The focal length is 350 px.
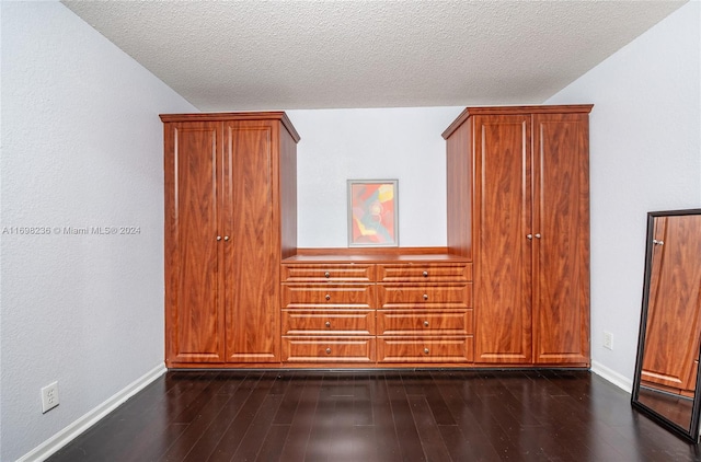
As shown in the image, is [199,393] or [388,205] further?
[388,205]

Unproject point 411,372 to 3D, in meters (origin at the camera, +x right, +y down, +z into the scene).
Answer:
(0.49, 1.14, 2.84)

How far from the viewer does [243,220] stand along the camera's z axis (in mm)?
2861

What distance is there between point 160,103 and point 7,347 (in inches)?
78.7

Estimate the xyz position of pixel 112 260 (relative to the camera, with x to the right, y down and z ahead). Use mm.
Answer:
(-1582, 193, 2344)

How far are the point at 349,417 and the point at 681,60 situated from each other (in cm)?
289

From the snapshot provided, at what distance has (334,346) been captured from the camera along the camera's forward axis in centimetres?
287

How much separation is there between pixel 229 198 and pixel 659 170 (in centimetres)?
300

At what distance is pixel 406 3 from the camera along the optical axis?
1.95 metres

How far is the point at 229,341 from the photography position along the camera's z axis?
2859mm

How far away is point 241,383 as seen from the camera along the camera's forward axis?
2.68 m

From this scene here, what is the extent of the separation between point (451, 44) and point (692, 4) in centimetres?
130

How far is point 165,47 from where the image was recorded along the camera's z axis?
2.37 m

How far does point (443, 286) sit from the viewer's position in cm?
285

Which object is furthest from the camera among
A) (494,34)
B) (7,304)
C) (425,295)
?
(425,295)

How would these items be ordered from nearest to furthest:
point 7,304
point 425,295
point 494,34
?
point 7,304, point 494,34, point 425,295

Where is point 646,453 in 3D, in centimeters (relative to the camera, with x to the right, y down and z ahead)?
(150, 113, 179)

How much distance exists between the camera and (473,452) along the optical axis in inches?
71.6

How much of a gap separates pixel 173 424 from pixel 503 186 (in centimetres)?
282

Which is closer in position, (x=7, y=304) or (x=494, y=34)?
(x=7, y=304)

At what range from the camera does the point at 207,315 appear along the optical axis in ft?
9.37

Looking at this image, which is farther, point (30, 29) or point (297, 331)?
point (297, 331)

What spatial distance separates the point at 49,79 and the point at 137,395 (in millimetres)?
2066
